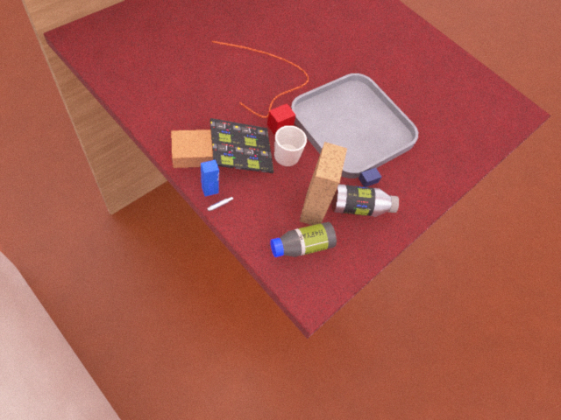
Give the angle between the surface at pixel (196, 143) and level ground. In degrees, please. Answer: about 0 deg
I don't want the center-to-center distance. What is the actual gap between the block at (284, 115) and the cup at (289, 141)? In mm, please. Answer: about 23 mm
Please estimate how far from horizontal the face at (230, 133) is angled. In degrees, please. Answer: about 17 deg
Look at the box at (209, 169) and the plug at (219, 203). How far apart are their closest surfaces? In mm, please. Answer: about 18 mm
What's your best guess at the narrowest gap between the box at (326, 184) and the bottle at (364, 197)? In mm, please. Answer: about 9 mm
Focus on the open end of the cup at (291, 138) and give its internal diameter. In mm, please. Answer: about 52 mm
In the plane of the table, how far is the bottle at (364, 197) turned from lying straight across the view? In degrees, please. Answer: about 3 deg
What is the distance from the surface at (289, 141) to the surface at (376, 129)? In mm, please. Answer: about 192 mm
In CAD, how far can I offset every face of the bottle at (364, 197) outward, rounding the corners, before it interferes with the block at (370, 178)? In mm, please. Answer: about 20 mm
